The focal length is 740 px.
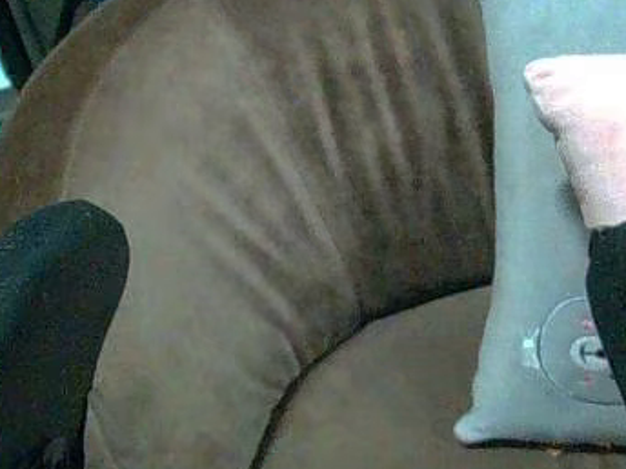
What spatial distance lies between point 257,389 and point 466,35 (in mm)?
336

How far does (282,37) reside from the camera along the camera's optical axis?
0.60 metres

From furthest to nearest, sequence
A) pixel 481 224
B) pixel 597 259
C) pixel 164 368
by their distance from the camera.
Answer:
pixel 481 224 > pixel 164 368 > pixel 597 259

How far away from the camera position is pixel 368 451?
589 mm

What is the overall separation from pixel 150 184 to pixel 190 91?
0.284 ft

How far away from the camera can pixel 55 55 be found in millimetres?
589

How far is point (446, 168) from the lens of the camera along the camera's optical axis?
63.5 centimetres

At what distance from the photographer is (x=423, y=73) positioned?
0.62 metres

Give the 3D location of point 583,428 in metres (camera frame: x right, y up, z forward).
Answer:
(0.179, -0.127, 0.503)

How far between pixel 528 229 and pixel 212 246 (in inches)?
8.93

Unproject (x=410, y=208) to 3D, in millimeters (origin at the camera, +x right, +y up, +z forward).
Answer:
(84, 24, 642)

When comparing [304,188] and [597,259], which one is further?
[304,188]

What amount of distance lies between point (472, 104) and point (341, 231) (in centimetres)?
15.4

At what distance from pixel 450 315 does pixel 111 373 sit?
1.085 ft

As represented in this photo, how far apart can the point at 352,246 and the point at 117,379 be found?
245 mm

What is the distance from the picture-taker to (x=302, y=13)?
1.980ft

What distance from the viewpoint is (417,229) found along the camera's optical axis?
650 mm

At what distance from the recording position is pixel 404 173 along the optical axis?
633mm

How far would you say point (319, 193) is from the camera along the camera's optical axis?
2.049 ft

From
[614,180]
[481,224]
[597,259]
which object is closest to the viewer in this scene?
[597,259]

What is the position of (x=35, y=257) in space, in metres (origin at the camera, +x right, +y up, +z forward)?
(-0.030, -0.002, 0.079)

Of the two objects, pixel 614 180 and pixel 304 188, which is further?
pixel 304 188

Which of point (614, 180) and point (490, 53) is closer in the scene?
point (614, 180)
